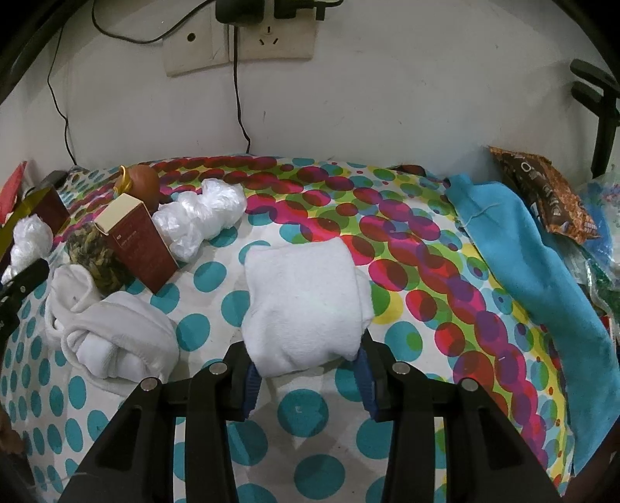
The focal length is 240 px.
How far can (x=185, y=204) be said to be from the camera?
0.142m

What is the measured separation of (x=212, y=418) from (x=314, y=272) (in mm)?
66

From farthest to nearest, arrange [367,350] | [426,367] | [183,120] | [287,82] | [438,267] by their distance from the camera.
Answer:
[183,120]
[287,82]
[438,267]
[426,367]
[367,350]

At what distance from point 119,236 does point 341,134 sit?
0.227 metres

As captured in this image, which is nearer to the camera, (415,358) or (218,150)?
(415,358)

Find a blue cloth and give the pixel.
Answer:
[534, 266]

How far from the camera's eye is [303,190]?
210 mm

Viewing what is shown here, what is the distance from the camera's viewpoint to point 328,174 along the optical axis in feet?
0.754

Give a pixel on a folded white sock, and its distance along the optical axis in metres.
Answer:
(305, 302), 0.089 metres

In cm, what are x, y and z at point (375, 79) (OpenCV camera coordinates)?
(6.4, -17.9, 17.5)

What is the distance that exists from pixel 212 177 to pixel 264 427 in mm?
232

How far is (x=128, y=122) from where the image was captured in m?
0.220

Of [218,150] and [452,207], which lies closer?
[452,207]

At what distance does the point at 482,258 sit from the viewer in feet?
0.546

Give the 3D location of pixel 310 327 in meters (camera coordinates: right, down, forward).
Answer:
(0.001, 0.024, 0.086)

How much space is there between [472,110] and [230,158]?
28.3 cm

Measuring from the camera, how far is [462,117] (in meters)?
0.182

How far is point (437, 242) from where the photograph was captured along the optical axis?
6.88 inches

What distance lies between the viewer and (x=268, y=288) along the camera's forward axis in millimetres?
94
